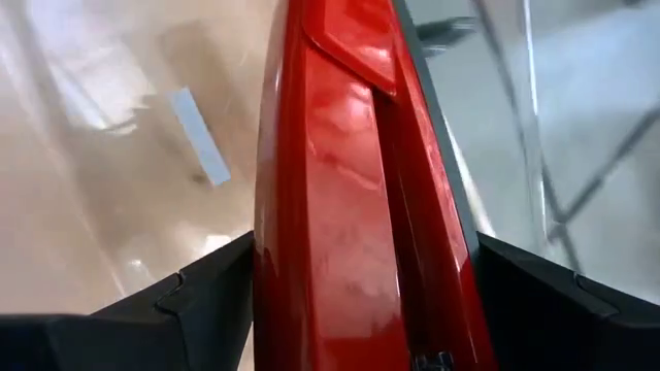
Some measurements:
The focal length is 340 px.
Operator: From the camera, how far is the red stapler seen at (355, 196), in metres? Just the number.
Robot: 0.067
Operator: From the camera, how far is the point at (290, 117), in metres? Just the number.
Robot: 0.068
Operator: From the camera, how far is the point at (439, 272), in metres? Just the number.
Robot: 0.073
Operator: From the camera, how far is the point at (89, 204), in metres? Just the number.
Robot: 0.144
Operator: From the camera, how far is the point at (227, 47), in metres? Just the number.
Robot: 0.167
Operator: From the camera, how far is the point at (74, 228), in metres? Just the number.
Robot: 0.143
